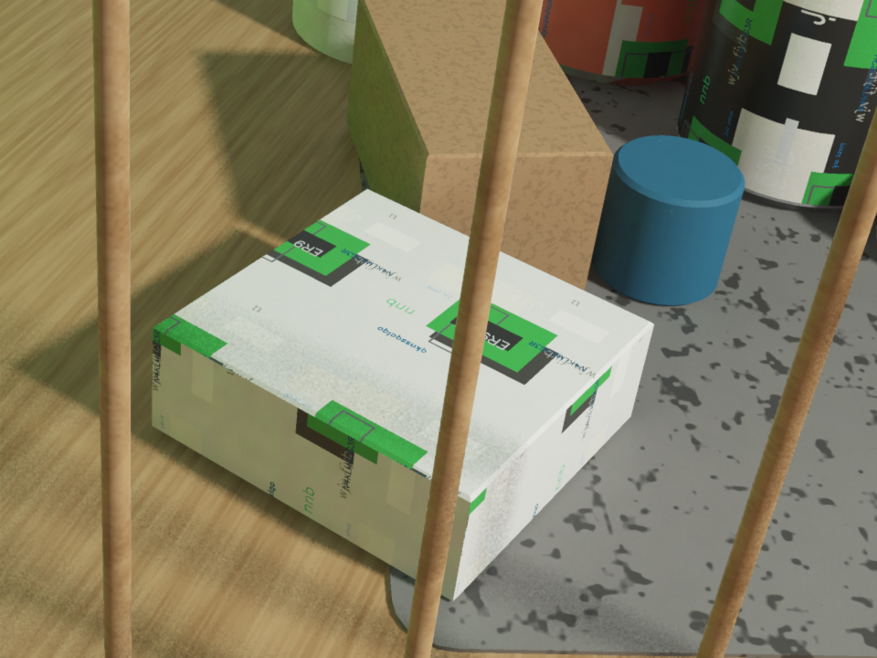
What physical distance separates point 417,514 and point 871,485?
0.12 meters

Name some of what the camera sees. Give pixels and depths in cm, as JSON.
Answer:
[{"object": "box", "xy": [443, 124], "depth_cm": 39.6}]

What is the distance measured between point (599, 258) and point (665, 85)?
12.6cm

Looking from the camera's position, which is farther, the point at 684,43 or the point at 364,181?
the point at 684,43

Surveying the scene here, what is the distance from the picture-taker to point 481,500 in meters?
0.31

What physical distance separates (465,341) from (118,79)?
57mm

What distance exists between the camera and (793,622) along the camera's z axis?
0.33 m

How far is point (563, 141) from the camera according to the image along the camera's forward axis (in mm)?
396

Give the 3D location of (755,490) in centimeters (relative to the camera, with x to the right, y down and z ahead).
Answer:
(4.7, 2.4, 22.5)

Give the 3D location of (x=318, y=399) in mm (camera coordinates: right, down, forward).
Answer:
(-26, 15, 324)

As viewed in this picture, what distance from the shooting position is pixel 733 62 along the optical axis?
45.4cm

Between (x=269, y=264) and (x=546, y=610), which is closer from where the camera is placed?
(x=546, y=610)

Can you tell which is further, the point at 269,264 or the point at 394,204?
the point at 394,204

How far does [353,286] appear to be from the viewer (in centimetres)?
35.8

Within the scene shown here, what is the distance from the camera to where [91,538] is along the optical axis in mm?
327

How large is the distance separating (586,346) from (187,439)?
0.309ft

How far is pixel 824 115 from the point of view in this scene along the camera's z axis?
1.464 feet

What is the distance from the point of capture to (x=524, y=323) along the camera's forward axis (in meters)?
0.35
